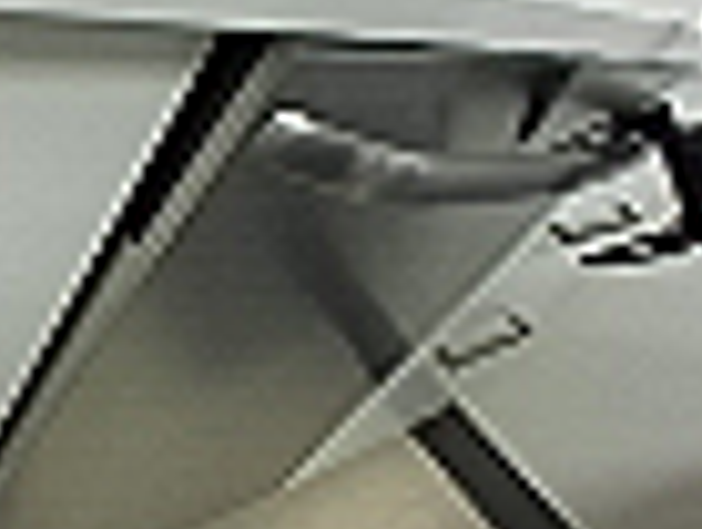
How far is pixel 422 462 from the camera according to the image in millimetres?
1678

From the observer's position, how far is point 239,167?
0.488 meters

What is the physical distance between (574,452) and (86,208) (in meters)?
1.220

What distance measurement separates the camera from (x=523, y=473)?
1580mm

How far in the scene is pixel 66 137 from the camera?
0.404 m

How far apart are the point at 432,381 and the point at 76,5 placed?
1.141 meters

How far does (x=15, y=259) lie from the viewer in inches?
17.53

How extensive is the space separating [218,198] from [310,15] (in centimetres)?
13.5

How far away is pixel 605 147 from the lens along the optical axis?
2.447 feet

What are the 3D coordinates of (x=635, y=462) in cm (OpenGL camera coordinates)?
(41.7, -29.7, -148.5)

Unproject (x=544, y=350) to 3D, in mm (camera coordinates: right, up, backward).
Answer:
(295, -135, -1530)

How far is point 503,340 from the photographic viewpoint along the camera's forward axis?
1.384m

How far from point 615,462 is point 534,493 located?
0.475 feet

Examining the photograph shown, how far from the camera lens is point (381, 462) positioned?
5.290ft
